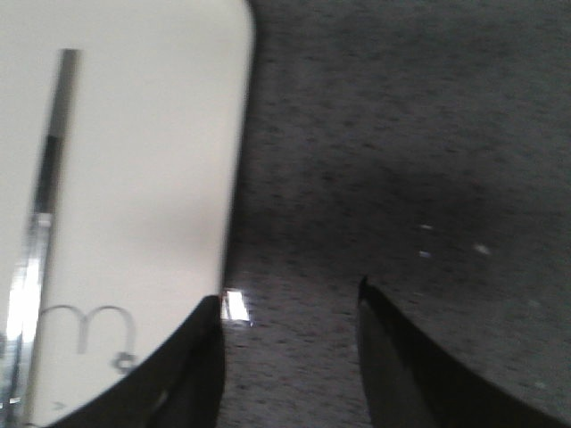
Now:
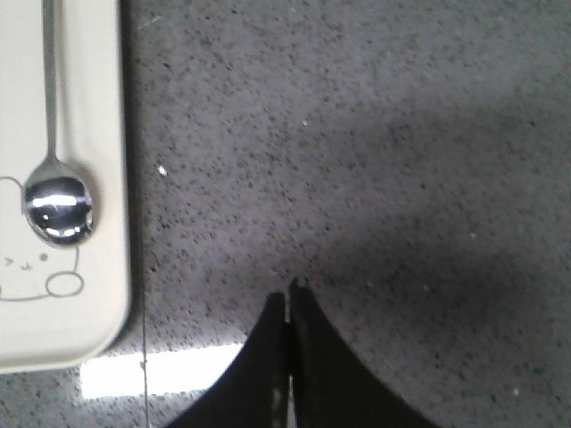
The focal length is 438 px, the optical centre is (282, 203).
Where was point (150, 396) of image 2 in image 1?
out of view
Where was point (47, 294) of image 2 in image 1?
out of view
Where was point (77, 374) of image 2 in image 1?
out of view
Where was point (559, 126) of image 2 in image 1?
out of view
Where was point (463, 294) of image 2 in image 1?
out of view
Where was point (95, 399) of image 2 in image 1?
out of view
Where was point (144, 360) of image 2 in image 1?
out of view
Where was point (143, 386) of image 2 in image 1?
out of view
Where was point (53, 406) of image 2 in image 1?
out of view
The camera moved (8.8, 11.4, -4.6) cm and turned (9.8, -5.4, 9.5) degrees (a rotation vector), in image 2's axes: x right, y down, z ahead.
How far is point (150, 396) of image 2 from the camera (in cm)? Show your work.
In image 1: out of view, so can't triangulate
Depth by eye ≈ 23.0 cm
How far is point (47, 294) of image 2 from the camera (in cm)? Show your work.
In image 1: out of view, so can't triangulate
Depth by eye ≈ 23.9 cm
